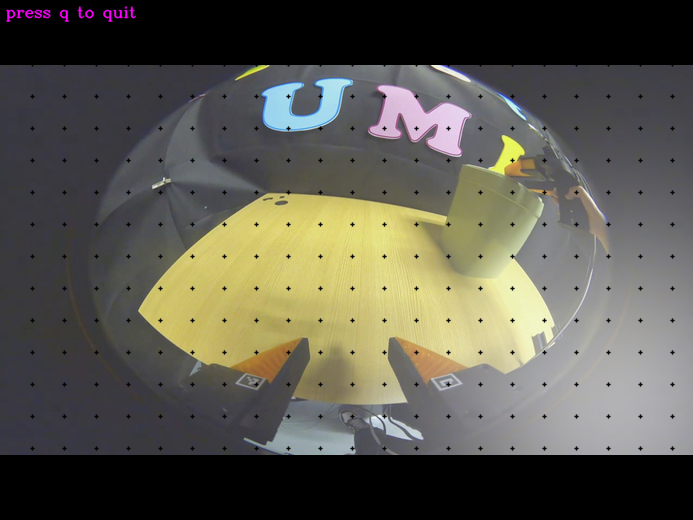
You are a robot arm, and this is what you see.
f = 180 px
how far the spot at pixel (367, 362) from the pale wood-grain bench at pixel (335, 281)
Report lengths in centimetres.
Approximately 17.8 centimetres
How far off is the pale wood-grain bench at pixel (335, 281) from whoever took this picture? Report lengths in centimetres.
Approximately 33.1 centimetres
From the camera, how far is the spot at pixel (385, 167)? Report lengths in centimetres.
Approximately 53.3 centimetres
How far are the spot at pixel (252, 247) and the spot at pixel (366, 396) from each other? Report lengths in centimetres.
Approximately 42.6 centimetres
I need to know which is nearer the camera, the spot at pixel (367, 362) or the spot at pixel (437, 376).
The spot at pixel (437, 376)
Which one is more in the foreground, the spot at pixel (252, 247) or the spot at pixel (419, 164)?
The spot at pixel (252, 247)
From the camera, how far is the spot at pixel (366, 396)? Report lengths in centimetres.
Approximately 16.8 centimetres
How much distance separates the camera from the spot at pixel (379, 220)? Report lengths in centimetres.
Approximately 56.5 centimetres
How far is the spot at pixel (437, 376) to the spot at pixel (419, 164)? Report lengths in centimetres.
Approximately 69.0 centimetres
